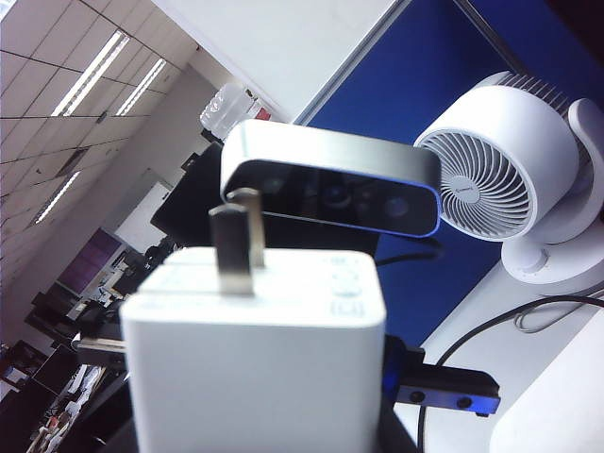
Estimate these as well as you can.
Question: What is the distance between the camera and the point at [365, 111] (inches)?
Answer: Estimated at 26.1 inches.

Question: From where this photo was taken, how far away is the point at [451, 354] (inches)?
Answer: I'd estimate 26.3 inches.

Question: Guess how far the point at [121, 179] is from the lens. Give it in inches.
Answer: Looks like 242.7 inches.

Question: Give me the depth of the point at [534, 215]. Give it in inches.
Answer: The point at [534, 215] sits about 20.2 inches away.

